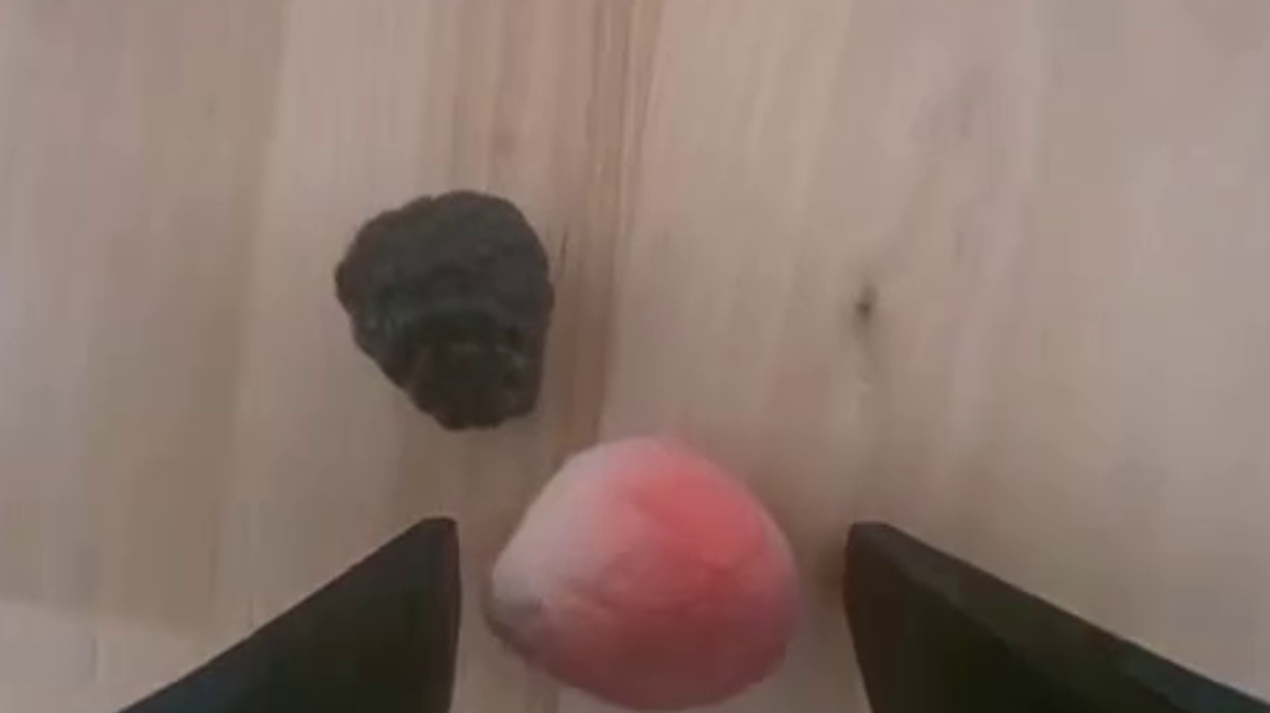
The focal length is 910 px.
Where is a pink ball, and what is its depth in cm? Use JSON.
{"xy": [643, 590], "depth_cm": 8.6}
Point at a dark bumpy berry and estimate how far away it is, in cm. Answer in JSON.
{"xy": [443, 269], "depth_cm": 9.2}
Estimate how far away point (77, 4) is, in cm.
11.5
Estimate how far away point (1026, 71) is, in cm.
10.5
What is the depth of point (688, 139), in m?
0.109
